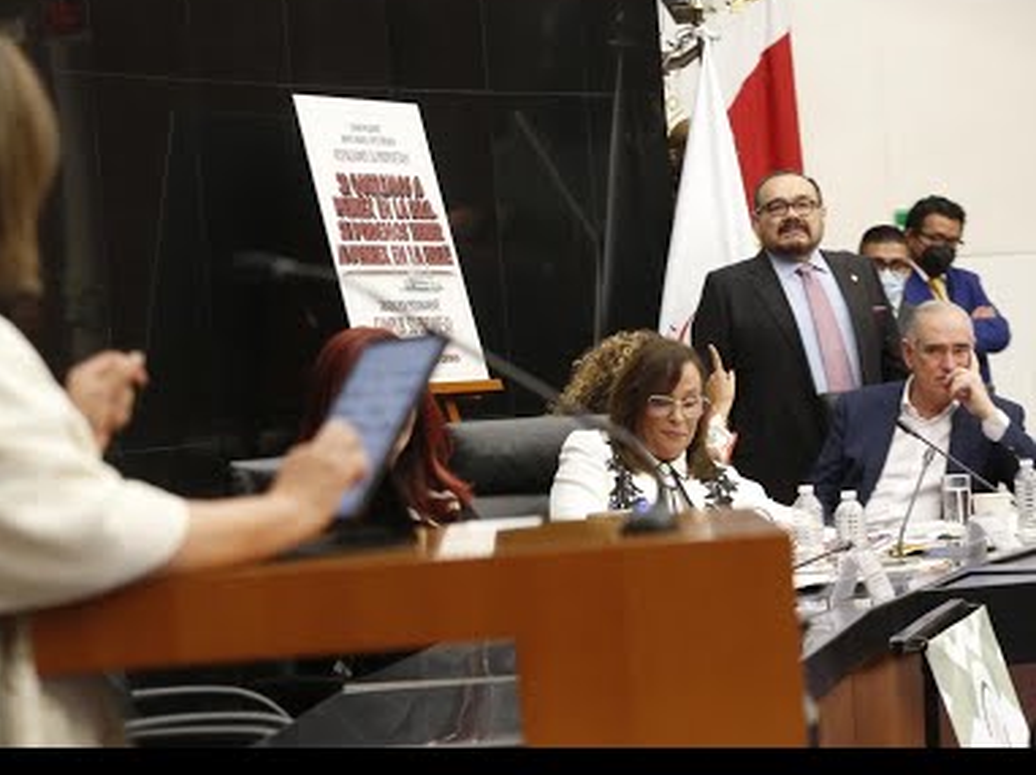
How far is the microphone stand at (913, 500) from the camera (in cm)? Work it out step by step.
Opposite edges: (907, 432), (903, 554)
Real size ≈ 29.9 cm
Apparent size = √((907 - 903)² + (554 - 432)²) = 122 px
Focal length ≈ 2120 px
Distance from the camera = focal length · real size / apparent size = 2120 · 29.9 / 122 = 519.6 cm
